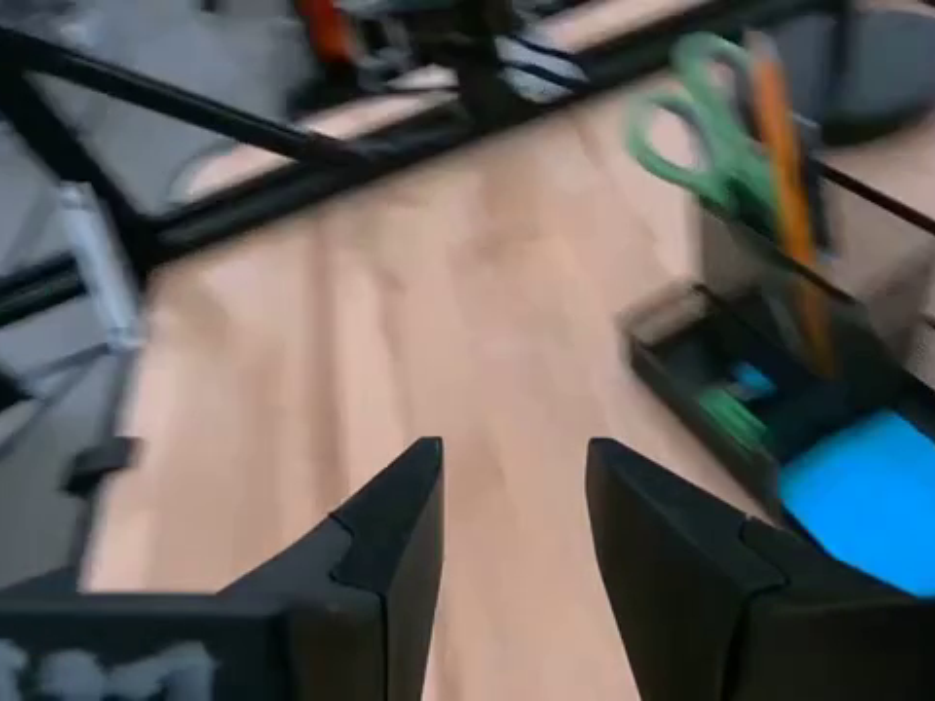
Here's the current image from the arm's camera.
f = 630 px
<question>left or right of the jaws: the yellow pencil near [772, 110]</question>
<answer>right</answer>
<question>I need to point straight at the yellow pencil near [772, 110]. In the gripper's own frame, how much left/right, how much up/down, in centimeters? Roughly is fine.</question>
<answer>13 right, then 6 up</answer>
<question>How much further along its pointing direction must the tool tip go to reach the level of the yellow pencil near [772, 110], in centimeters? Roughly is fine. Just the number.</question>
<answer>19</answer>
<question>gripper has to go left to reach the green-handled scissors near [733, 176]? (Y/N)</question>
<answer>N.</answer>
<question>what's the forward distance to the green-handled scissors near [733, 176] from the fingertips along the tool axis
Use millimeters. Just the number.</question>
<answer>205</answer>
